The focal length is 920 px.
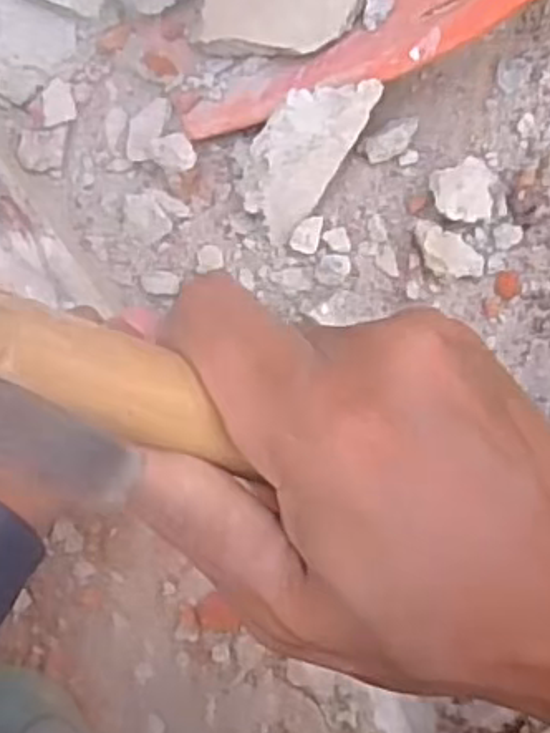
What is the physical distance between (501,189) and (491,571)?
1.531 feet

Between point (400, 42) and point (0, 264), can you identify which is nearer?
point (0, 264)

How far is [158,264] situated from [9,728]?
31.3cm

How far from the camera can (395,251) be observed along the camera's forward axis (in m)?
0.63

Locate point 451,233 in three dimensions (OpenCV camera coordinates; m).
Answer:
(0.116, -0.088, 0.615)

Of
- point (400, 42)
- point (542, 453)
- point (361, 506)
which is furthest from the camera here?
point (400, 42)

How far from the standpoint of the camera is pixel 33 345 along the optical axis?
16.9 centimetres

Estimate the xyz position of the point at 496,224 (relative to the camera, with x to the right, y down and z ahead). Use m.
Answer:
(0.148, -0.095, 0.625)

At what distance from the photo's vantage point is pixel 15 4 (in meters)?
0.62

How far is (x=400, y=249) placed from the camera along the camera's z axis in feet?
2.06

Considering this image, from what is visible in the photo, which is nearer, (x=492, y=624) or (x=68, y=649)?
(x=492, y=624)

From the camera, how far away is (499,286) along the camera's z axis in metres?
0.62

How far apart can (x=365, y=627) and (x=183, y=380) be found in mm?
63

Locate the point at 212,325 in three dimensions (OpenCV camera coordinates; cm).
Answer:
(-1.3, -0.9, 19.2)

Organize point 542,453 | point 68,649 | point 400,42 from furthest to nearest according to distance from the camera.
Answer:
point 400,42, point 68,649, point 542,453

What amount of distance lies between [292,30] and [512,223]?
0.636 ft

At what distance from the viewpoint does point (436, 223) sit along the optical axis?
24.40 inches

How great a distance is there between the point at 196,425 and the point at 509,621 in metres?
0.08

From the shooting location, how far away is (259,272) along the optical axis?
0.63 meters

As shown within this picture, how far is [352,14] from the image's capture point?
0.61 m

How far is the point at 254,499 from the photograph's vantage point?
19.6cm

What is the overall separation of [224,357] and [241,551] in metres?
0.04

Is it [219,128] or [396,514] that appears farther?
[219,128]
